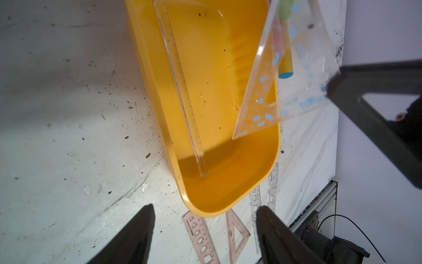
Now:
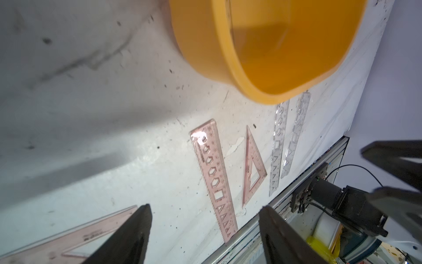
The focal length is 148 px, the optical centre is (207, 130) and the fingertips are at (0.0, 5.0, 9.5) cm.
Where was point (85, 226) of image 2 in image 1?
out of view
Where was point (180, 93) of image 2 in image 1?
[174, 195]
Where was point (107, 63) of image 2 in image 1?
[135, 192]
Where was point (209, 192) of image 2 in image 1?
[199, 257]
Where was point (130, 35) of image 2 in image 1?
[147, 175]
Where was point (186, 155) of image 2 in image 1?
[180, 232]
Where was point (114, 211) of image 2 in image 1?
out of view
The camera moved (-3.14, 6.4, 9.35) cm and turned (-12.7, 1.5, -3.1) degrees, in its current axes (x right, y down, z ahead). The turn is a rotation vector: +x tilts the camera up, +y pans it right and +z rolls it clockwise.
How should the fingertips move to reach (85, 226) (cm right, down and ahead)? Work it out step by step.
Match in image 1: out of view, so can't triangulate
Estimated depth ≈ 11.3 cm
Right of the camera ≈ -9.3 cm
Down from the camera ≈ 6.9 cm
Offset = (right, down, depth) - fingertips = (-9.3, 6.9, 11.3) - (0.0, 5.0, 9.5) = (-9.3, 1.9, 1.8) cm
Is that point where the fingertips would close? no
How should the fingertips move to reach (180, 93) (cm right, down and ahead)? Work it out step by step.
Match in image 1: (174, 195)
Lens distortion: small, but non-square pixels can throw off triangulation
Estimated depth ≈ 12.6 cm
Right of the camera ≈ -2.3 cm
Down from the camera ≈ -2.9 cm
Offset = (right, down, depth) - fingertips = (-2.3, -2.9, 12.6) - (0.0, 5.0, 9.5) = (-2.3, -7.9, 3.1) cm
Is that point where the fingertips would close? no
